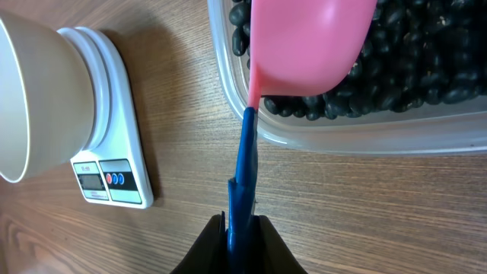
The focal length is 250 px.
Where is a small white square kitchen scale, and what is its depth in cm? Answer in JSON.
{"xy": [109, 164], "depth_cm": 29.3}
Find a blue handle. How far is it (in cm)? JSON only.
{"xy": [242, 183], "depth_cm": 7.9}
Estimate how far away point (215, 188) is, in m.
0.236
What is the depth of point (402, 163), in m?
0.149
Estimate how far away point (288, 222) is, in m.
0.199
